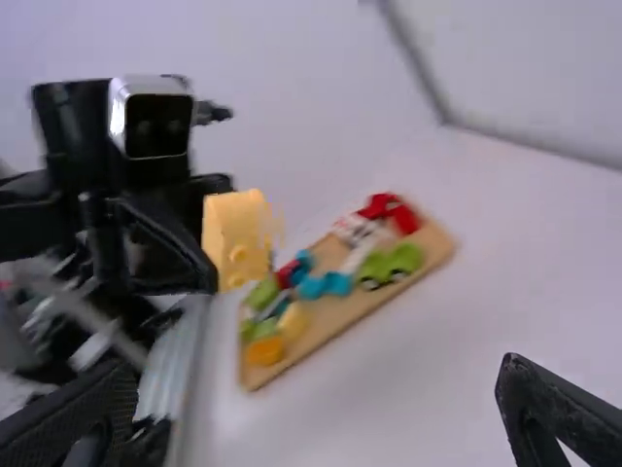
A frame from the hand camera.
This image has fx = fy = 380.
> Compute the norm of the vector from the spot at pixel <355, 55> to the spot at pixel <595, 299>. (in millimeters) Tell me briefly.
My estimate is 623 millimeters.
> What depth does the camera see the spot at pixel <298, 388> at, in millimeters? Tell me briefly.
Around 500 millimeters.
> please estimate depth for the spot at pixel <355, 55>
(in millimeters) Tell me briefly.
Depth: 771 millimeters.
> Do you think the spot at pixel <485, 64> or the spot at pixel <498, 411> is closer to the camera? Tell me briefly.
It's the spot at pixel <498, 411>.
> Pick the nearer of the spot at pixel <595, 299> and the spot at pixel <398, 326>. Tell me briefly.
Closer: the spot at pixel <595, 299>
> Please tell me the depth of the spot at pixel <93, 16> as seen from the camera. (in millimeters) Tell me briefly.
That's 679 millimeters.
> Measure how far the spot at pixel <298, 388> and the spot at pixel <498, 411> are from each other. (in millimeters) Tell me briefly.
It's about 252 millimeters.
